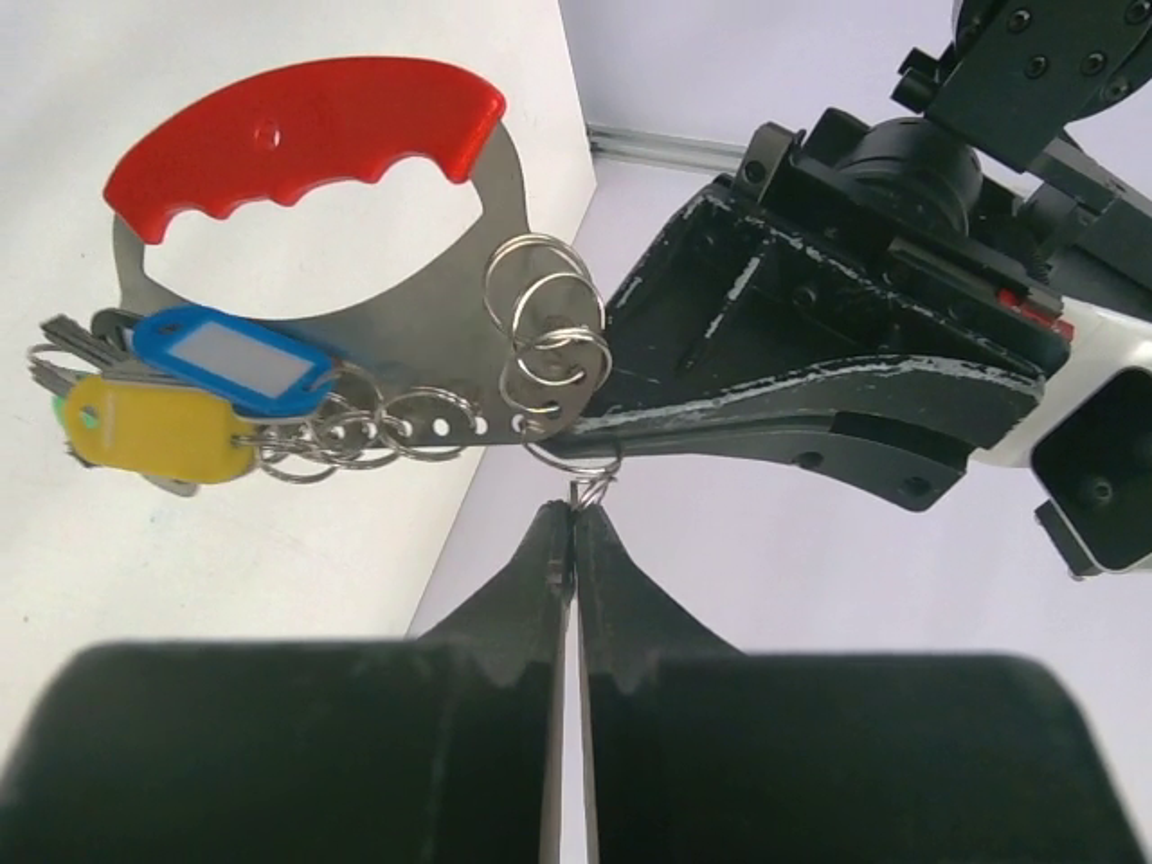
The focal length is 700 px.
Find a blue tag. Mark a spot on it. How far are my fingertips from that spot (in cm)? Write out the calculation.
Where the fingertips would meet: pixel (571, 524), depth ≈ 14.9 cm
Blue tag: pixel (234, 359), depth ≈ 14.9 cm
Ahead = object depth - fingertip depth = 14.9 - 14.9 = 0.0 cm
Right of the fingertips ≈ -7.2 cm
Down from the fingertips ≈ -3.5 cm
Total distance = sqrt(ahead^2 + right^2 + down^2) = sqrt(0.0^2 + (-7.2)^2 + (-3.5)^2) = 8.0 cm
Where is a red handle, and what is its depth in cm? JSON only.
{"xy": [290, 130], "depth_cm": 15.4}
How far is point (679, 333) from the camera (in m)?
0.174
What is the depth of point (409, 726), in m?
0.032
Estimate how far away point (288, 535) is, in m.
0.528
